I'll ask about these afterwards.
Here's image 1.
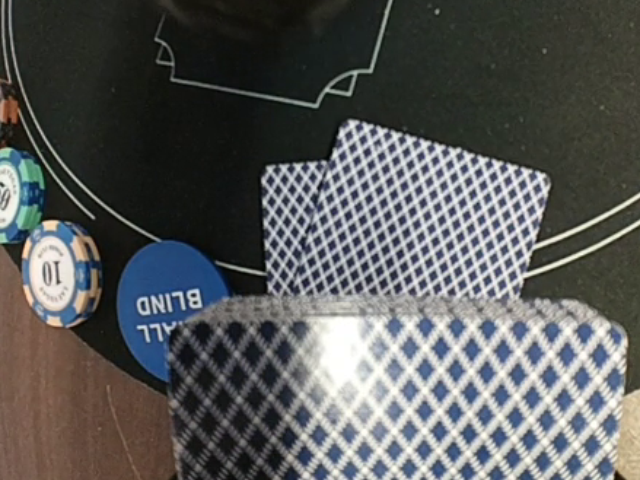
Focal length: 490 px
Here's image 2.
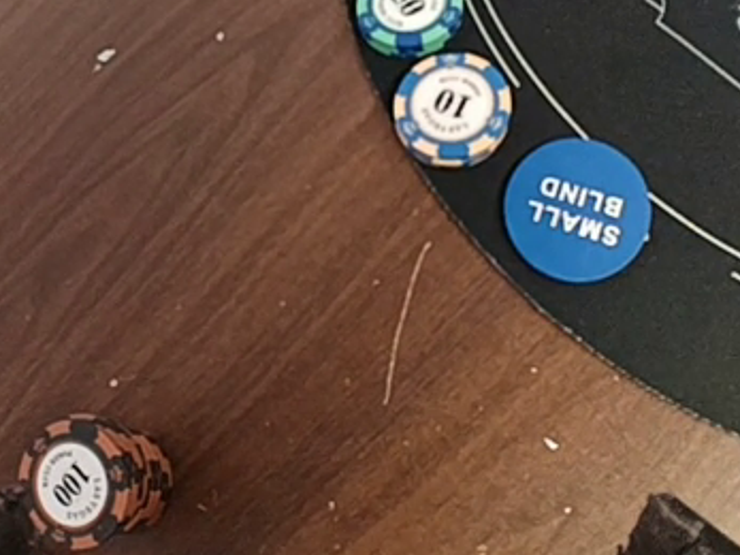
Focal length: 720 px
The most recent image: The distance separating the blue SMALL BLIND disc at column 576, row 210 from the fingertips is 0.16 metres.
